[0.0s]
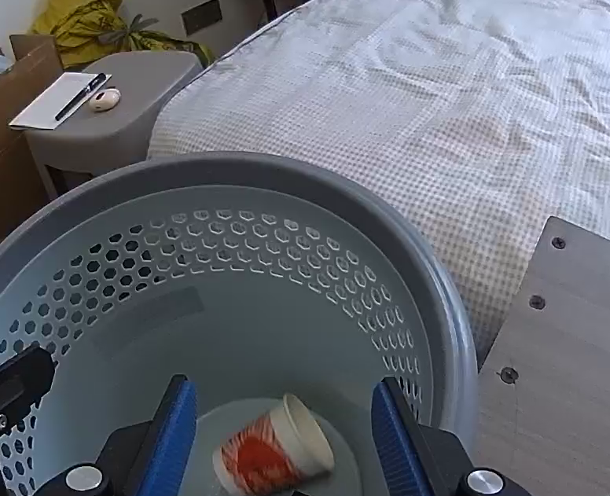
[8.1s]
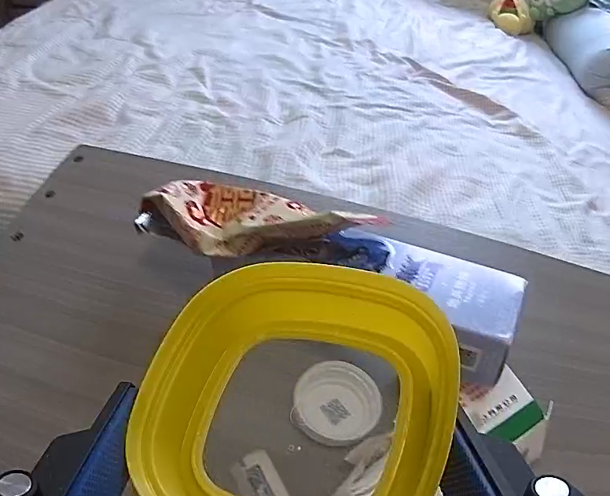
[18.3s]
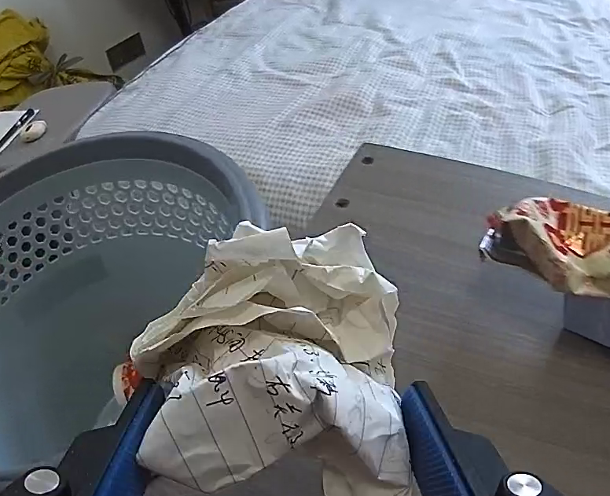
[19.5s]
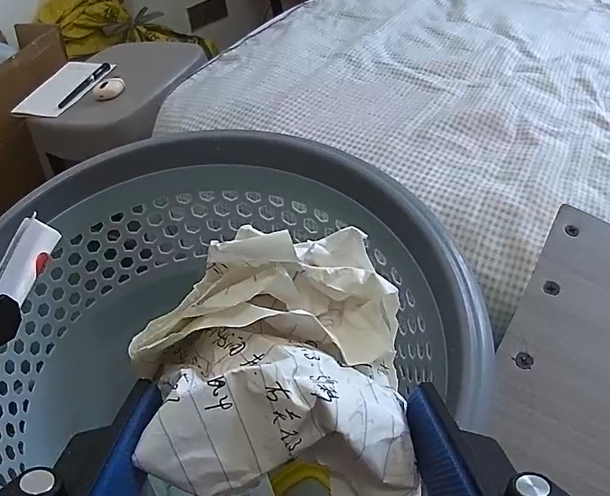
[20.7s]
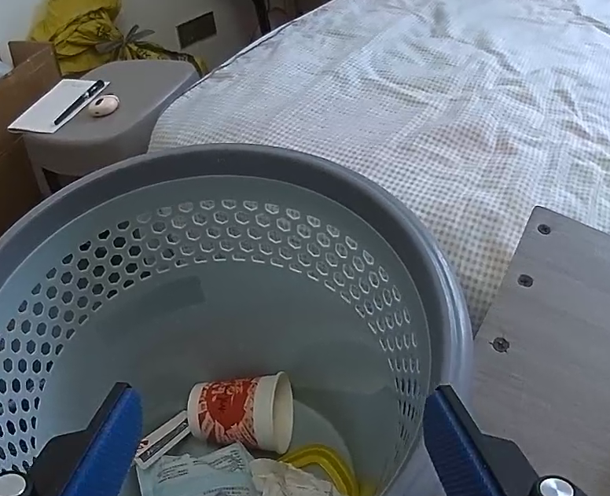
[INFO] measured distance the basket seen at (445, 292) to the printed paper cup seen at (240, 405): 0.238 metres
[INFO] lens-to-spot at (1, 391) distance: 0.230 metres
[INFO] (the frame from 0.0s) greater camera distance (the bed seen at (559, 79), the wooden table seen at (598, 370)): the bed
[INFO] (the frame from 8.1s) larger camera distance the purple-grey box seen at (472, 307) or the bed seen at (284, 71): the bed
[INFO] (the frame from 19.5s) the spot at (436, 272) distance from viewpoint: 0.195 metres
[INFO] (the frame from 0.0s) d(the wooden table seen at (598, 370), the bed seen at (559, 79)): 0.453 metres
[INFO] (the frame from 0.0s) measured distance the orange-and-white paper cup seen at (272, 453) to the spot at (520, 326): 0.236 metres
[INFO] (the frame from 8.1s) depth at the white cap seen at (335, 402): 0.213 metres
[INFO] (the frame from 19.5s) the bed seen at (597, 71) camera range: 0.514 metres
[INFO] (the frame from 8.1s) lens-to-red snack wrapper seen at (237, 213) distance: 0.235 metres
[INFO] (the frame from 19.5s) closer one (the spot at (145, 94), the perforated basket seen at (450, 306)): the perforated basket seen at (450, 306)
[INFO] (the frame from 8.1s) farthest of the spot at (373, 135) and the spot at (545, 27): the spot at (545, 27)
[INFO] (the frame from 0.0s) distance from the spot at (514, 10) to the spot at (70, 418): 0.790 metres
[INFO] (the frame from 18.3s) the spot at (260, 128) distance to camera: 0.523 metres
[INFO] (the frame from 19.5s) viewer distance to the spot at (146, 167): 0.268 metres
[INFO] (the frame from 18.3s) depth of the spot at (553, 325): 0.200 metres
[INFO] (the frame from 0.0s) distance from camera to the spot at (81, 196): 0.260 metres
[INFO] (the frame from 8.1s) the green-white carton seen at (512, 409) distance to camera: 0.199 metres
